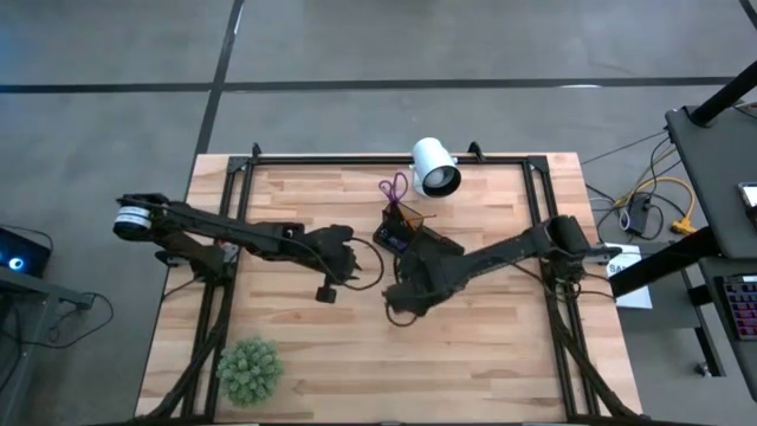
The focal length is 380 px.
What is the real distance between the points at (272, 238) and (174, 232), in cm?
17.6
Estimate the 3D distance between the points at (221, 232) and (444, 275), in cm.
42.2
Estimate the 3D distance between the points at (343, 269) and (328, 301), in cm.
9.0
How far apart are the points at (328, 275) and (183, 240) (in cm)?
32.2
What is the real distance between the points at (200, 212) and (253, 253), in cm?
13.1
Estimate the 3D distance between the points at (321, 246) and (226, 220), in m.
0.188
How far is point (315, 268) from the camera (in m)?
0.848
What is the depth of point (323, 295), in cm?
85.1
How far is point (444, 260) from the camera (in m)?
0.682
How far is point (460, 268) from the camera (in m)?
0.671
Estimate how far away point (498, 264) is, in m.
0.654
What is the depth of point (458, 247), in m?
0.843
